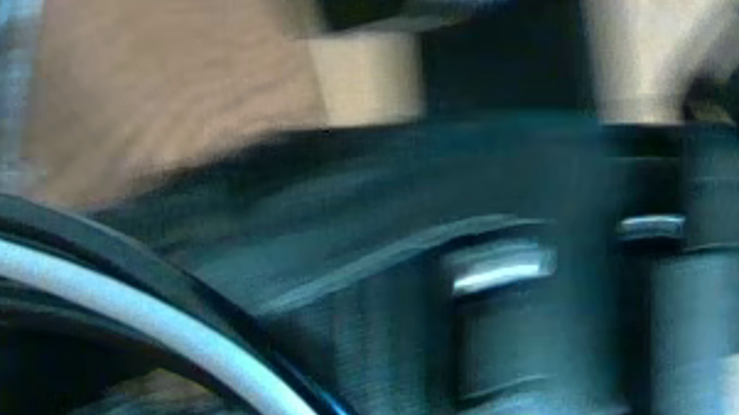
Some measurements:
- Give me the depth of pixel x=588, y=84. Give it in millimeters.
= 150
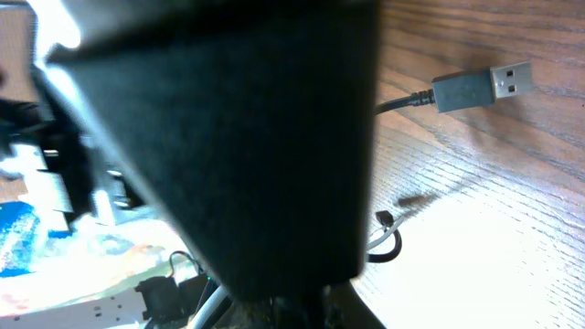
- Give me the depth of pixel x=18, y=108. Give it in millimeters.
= 195
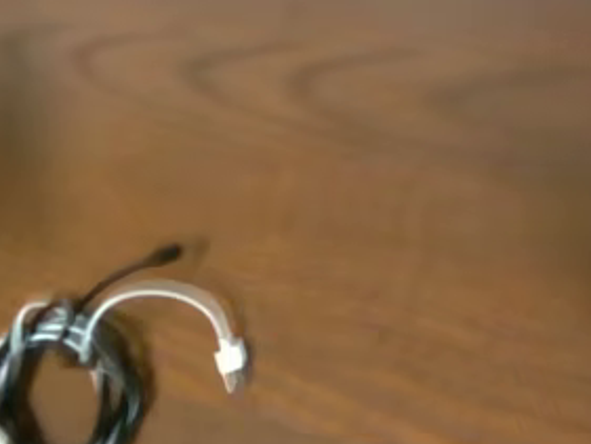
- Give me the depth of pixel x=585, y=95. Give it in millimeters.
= 459
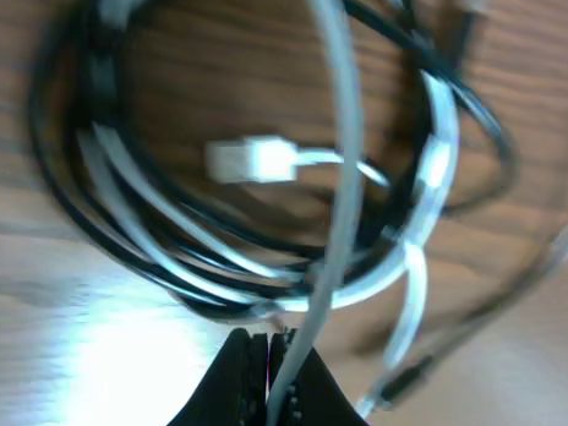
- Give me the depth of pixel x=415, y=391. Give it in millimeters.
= 189
